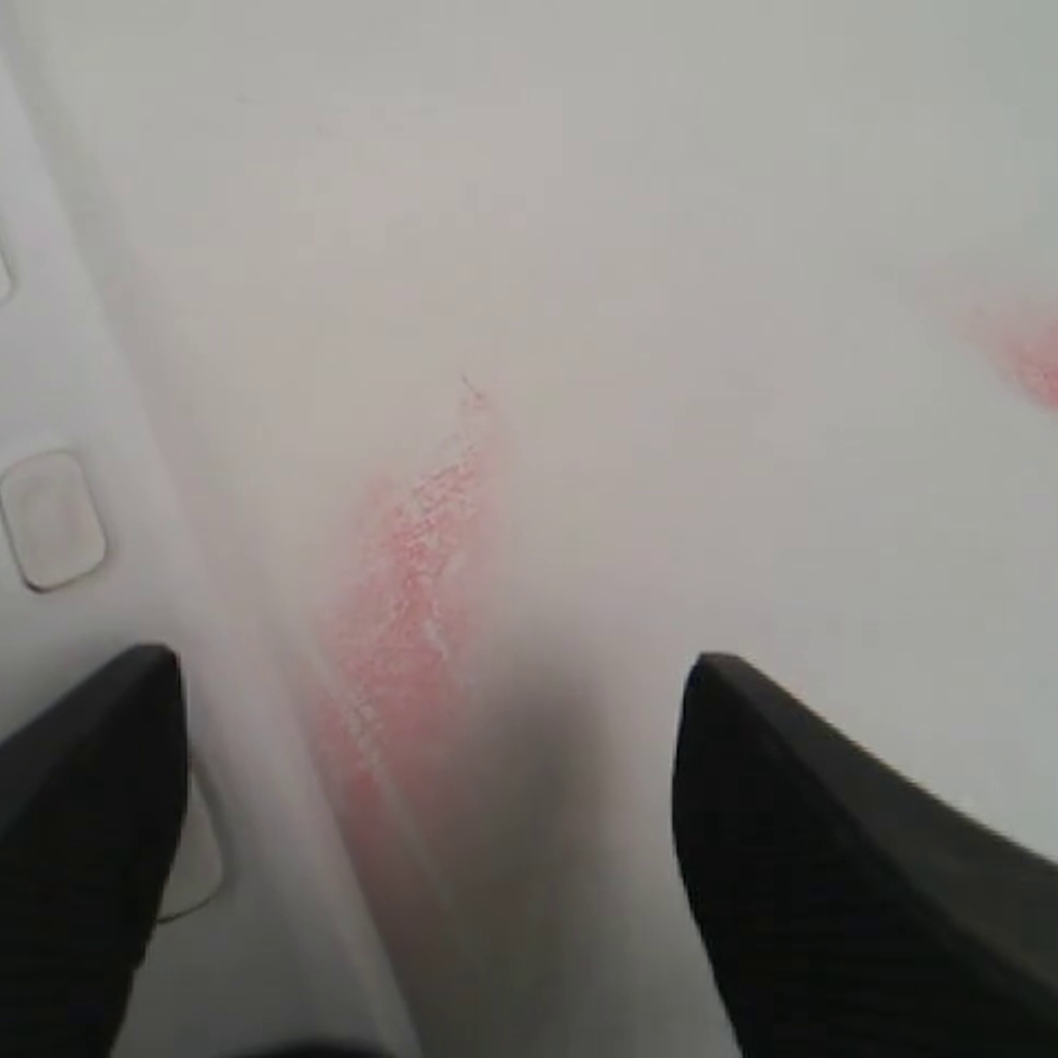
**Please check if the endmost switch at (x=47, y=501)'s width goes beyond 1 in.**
no

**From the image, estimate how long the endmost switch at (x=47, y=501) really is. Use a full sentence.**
Measured along its longest side, the endmost switch at (x=47, y=501) is about 0.7 in.

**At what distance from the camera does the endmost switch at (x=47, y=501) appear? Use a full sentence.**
From the lens, the endmost switch at (x=47, y=501) is about 5.5 in away.

